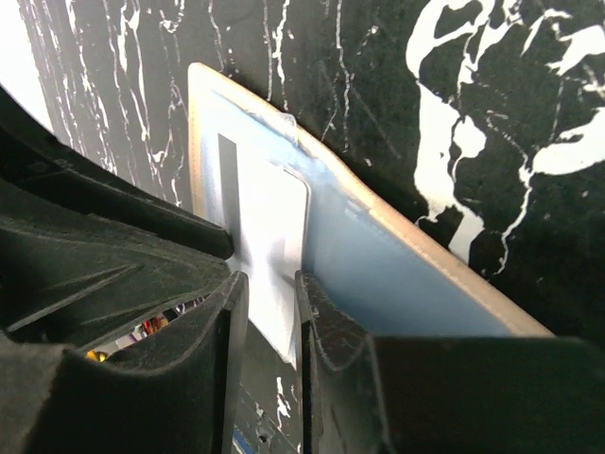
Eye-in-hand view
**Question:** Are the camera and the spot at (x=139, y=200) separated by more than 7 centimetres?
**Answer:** yep

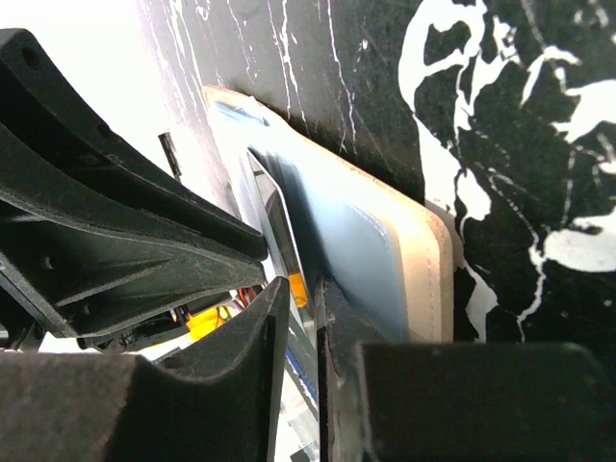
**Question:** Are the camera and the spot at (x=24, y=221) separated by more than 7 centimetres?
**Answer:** yep

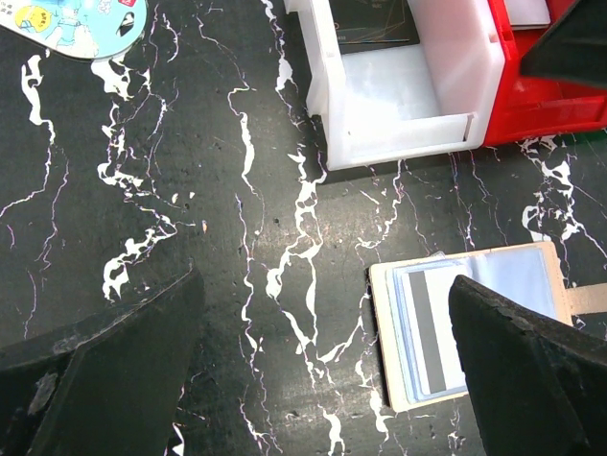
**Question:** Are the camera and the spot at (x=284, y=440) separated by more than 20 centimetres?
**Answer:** yep

